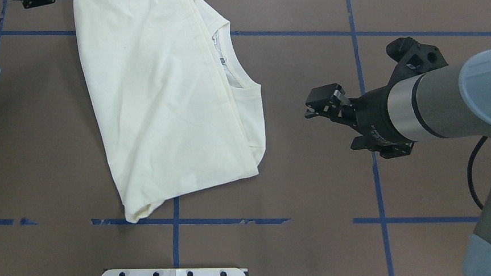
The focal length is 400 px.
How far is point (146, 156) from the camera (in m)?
0.76
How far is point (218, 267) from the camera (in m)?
0.72
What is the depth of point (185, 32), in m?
0.90
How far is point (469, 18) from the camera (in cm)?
92.7
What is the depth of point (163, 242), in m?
0.74
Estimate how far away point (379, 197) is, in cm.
77.8
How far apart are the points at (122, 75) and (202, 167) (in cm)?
25.6
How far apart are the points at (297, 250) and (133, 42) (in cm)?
53.2
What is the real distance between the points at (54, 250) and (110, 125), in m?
0.25
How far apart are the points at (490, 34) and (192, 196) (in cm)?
76.8
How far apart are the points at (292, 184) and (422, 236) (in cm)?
25.9
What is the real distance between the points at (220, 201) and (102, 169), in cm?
23.9
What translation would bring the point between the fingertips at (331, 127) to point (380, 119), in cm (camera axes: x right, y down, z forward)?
0.2, -2.9, -16.1
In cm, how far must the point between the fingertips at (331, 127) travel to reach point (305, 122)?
18.7
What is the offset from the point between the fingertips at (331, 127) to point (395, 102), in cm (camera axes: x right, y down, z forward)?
0.5, -5.1, -18.8
